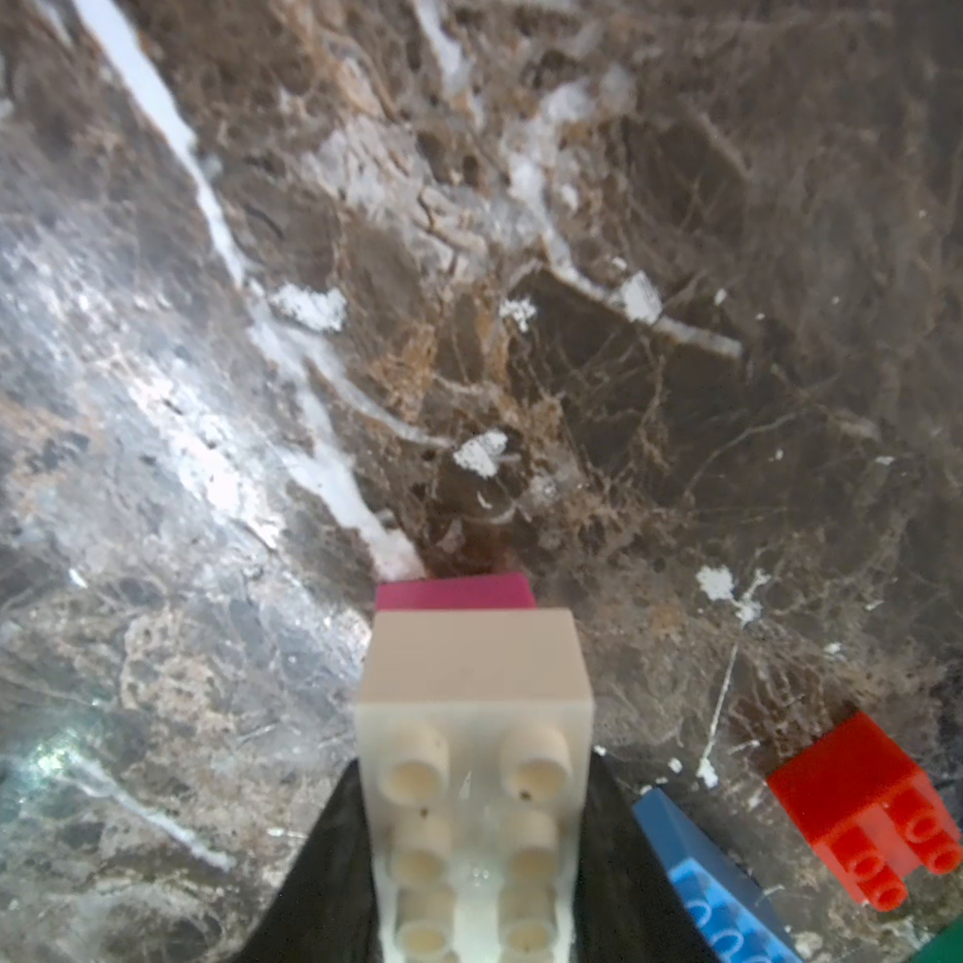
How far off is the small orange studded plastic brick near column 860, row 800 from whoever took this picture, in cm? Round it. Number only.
13
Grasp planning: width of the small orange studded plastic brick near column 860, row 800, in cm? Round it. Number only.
3
